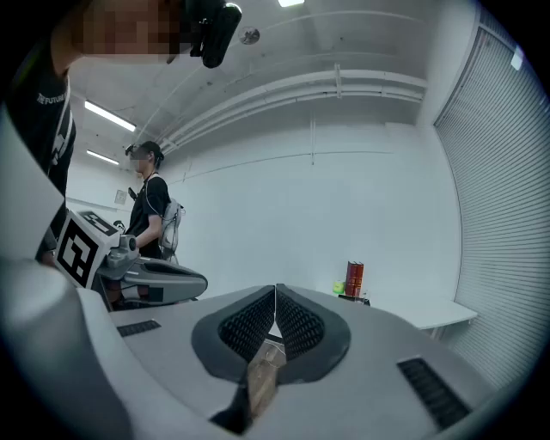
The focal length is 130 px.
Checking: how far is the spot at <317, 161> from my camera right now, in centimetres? About 130.0 centimetres.
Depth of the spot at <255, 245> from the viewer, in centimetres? I'd say 139.7 centimetres.
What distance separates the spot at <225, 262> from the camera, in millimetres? Somewhere near 1511 millimetres.
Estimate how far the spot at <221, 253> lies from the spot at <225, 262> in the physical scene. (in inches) ~5.4 inches
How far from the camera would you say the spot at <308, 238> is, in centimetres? About 120.6 centimetres from the camera.
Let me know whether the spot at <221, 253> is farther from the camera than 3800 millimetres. no
